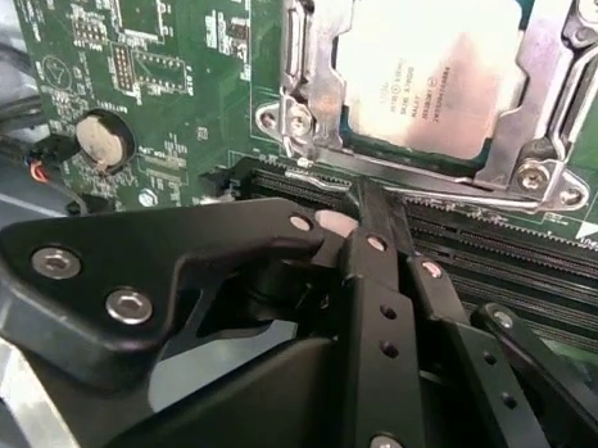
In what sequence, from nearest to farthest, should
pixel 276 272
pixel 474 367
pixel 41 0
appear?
pixel 474 367, pixel 276 272, pixel 41 0

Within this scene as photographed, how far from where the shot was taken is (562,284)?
6.09 inches

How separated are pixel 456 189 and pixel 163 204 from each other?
11.7 cm

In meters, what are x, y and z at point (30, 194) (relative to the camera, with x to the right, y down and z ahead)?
(-0.121, -0.013, 0.239)

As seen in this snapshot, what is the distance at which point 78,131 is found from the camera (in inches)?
7.70

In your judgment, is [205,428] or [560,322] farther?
[560,322]

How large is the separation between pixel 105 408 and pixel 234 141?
0.122m

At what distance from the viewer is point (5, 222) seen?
224 millimetres

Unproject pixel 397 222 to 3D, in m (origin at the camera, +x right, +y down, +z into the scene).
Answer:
(0.027, 0.000, 0.140)

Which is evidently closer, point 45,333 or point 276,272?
point 45,333

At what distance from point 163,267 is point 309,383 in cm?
2.9

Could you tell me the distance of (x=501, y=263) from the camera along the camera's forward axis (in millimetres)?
160

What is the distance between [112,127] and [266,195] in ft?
0.205

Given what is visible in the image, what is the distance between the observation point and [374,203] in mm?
142

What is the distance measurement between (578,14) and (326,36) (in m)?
0.062

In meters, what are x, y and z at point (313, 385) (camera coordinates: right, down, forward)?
(0.002, 0.025, 0.077)

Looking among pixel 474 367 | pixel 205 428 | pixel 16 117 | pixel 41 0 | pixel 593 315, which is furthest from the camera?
pixel 16 117

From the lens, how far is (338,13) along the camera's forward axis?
5.22 inches

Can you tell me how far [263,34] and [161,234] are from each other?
0.087 metres

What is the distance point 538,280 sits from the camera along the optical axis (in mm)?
158

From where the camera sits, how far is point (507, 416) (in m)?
0.077

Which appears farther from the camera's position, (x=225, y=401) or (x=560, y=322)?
(x=560, y=322)

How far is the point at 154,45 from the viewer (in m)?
0.169
